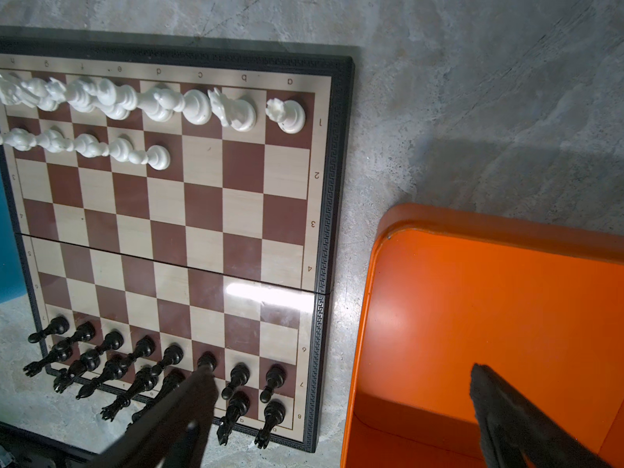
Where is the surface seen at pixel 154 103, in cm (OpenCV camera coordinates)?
(-10.0, -7.9, 18.2)

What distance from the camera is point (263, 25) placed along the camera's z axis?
0.176 metres

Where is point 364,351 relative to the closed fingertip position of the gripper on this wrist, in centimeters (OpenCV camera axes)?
(3.3, 3.8, 11.3)

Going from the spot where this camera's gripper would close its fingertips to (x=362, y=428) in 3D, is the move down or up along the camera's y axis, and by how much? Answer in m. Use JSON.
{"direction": "down", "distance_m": 0.105}

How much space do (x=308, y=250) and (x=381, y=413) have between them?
0.478 feet

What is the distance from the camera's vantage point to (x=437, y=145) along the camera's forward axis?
0.529 ft

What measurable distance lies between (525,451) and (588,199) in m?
0.154

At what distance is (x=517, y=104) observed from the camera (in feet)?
0.469

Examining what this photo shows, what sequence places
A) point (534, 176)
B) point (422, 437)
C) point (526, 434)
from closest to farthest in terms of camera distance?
point (526, 434) → point (534, 176) → point (422, 437)

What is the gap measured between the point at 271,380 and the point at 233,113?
7.12 inches

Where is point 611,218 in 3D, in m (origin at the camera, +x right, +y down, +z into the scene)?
(0.183, -0.009, 0.141)

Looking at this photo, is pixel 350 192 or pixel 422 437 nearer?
pixel 350 192

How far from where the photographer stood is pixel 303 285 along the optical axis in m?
0.195

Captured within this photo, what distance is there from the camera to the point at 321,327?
199 mm

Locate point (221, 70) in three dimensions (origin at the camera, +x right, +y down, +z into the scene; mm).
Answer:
(-57, -99, 177)

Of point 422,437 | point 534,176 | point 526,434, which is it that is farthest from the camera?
point 422,437

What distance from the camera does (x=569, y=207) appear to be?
0.147 m

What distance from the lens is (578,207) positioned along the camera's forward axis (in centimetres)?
14.5

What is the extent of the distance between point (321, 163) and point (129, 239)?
171mm

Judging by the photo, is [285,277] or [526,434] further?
[285,277]

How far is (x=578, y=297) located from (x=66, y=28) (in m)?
0.407

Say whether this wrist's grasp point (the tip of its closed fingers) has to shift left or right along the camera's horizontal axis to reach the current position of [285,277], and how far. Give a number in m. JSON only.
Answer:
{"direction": "left", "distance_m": 0.028}

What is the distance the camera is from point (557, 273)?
15.4cm

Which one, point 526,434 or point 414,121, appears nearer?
point 526,434

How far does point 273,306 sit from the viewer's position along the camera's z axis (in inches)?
8.16

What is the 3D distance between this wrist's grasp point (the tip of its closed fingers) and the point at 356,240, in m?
0.110

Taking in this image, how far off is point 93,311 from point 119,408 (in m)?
0.084
